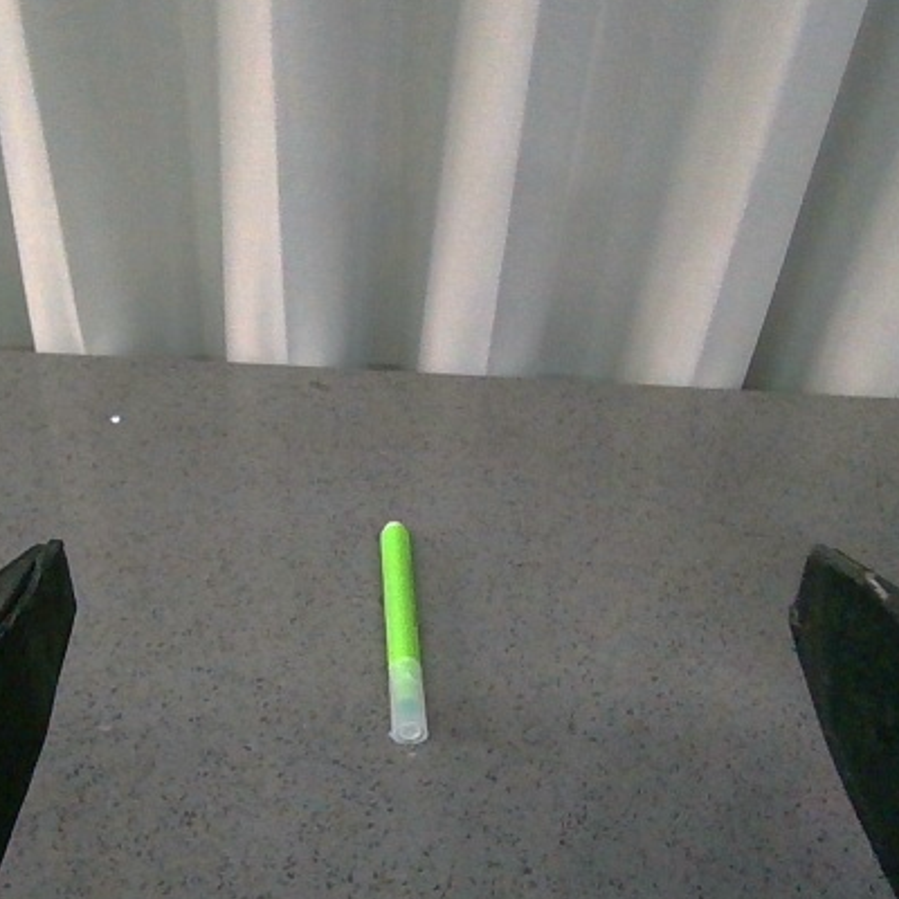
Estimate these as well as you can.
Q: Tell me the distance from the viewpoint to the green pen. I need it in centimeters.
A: Roughly 43.9 centimeters
